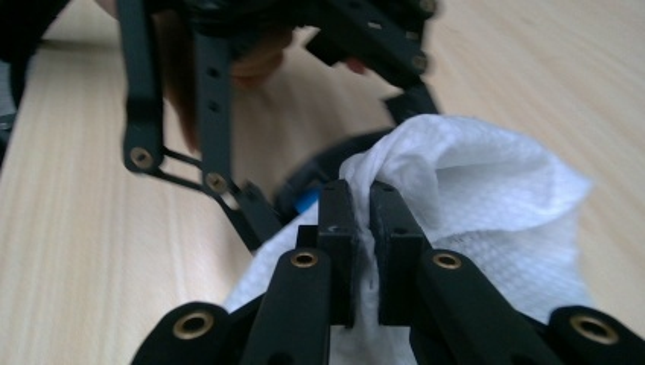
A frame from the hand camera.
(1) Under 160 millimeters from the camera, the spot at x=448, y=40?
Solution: Nope
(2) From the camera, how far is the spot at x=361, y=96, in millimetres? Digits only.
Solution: 195
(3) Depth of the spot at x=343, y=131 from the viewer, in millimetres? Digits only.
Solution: 178
